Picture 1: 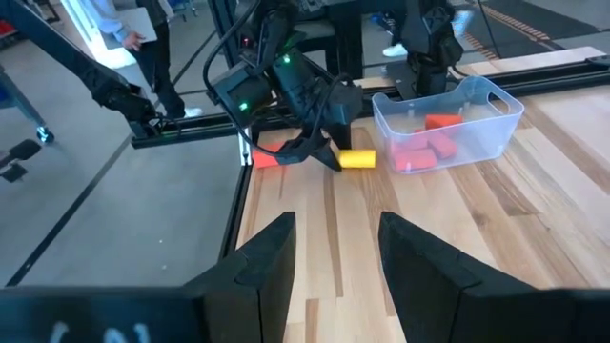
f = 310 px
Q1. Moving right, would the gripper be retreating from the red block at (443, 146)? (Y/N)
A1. N

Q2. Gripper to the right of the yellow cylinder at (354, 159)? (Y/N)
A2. N

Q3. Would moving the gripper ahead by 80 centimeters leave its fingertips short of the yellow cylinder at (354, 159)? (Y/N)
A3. N

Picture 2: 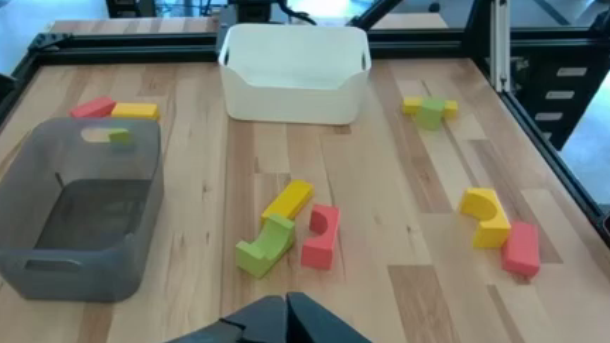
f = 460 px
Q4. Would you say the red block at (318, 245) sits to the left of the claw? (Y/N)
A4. N

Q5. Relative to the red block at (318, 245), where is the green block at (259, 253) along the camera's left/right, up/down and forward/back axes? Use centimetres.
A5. left by 5.7; down by 0.8; back by 0.2

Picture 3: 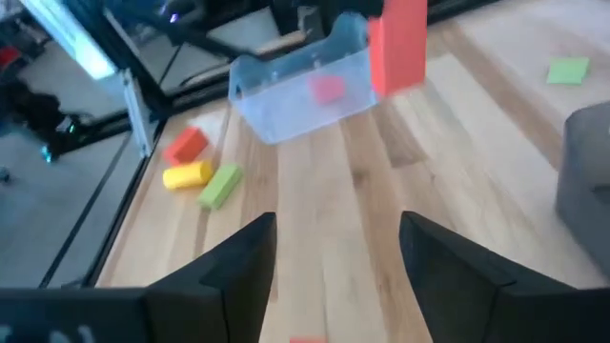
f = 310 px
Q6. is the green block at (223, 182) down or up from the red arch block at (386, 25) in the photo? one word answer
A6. down

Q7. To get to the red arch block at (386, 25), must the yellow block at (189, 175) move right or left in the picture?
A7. right

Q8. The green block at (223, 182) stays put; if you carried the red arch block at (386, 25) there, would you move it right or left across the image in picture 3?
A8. left

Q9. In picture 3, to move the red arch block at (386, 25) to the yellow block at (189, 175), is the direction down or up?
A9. down

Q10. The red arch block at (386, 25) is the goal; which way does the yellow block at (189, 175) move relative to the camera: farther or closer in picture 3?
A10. closer

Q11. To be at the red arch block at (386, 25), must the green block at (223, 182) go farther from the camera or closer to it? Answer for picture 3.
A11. closer

